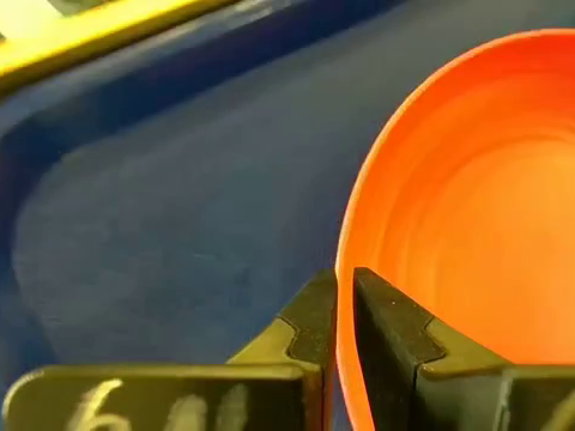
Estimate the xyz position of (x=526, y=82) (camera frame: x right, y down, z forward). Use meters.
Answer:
(0.109, -0.061, 0.169)

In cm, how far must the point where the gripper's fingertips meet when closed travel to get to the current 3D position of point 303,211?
7.9

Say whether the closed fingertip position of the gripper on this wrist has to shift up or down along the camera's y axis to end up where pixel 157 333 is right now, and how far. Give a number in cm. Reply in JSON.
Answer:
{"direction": "down", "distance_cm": 3.0}

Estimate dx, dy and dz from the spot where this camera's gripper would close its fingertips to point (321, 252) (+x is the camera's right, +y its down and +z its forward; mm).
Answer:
(-1, -3, 74)

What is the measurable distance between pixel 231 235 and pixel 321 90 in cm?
8.5

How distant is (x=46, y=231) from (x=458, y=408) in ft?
0.573

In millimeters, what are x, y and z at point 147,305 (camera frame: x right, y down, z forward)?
(-59, 39, 170)

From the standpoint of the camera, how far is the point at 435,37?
0.208m

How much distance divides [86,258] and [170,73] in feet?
0.286

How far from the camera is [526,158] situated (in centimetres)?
18.0

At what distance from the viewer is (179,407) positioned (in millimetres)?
36

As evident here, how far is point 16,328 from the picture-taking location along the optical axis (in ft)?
0.510

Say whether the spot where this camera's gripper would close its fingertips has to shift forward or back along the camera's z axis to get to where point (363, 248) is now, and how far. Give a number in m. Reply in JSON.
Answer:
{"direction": "forward", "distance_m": 0.043}

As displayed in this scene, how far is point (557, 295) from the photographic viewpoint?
17.5 centimetres

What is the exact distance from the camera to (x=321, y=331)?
6.8 centimetres

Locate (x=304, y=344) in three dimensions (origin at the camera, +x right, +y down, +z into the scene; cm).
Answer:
(0.3, 2.1, 6.3)

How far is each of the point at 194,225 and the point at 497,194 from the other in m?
0.142

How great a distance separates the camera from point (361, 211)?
149mm

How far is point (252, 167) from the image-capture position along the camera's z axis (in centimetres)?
18.4

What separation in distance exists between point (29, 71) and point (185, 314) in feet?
0.395

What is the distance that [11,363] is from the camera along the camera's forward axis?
0.148m
